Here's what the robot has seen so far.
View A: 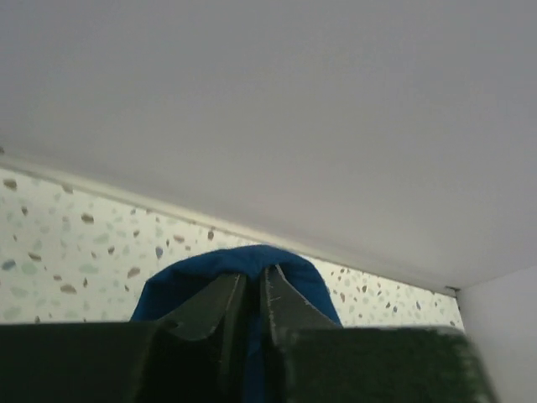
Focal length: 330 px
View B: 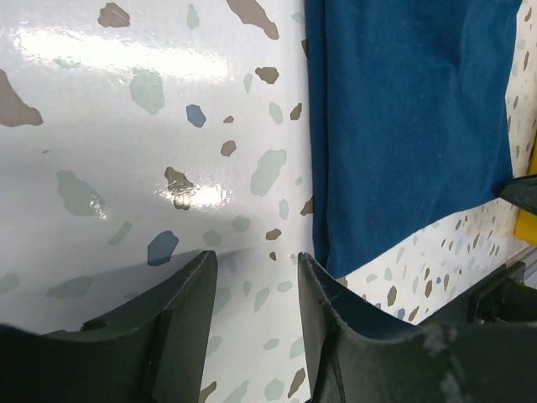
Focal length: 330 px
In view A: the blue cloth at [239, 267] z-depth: 118 mm
